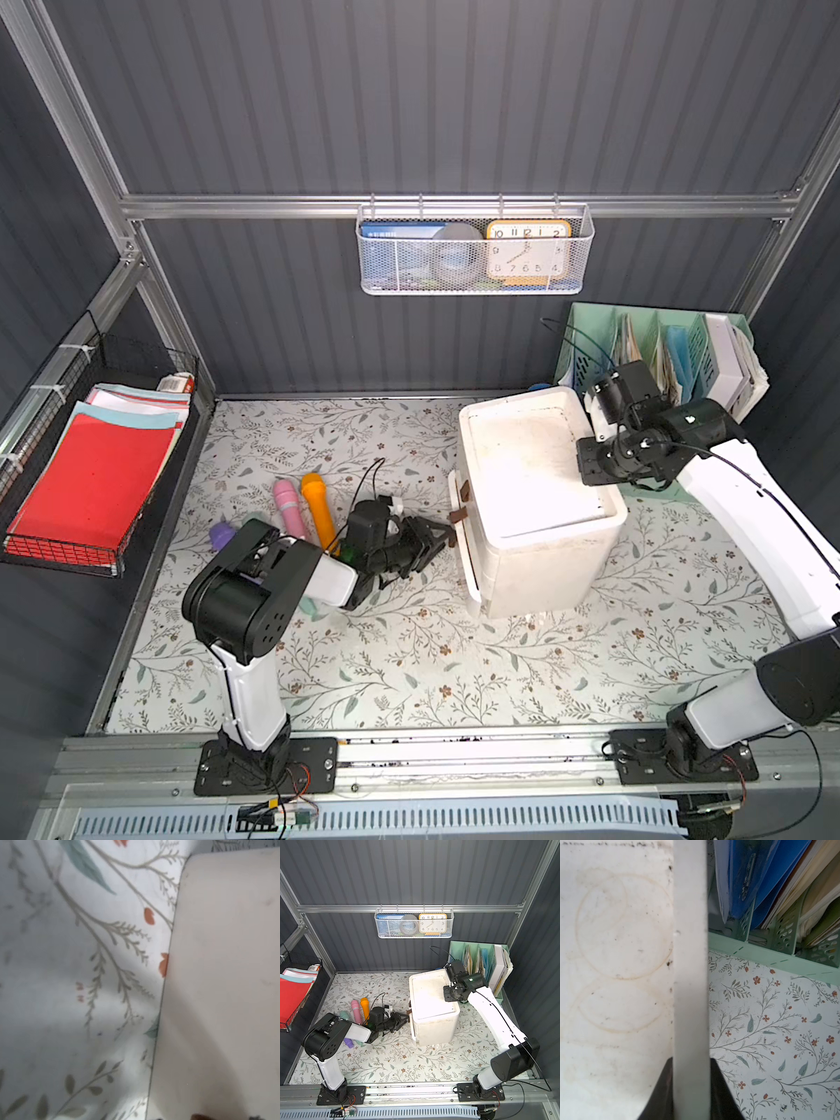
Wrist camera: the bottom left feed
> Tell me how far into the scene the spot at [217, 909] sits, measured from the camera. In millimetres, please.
Maybe 103 mm.
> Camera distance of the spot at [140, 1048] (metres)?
I'd estimate 0.112 m.
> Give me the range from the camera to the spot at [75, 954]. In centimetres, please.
Depth: 8.2 cm.
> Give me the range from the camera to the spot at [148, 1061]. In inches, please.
That's 4.7 in.
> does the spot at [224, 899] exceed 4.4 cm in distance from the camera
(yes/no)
Yes
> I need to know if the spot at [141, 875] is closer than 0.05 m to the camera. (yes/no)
No
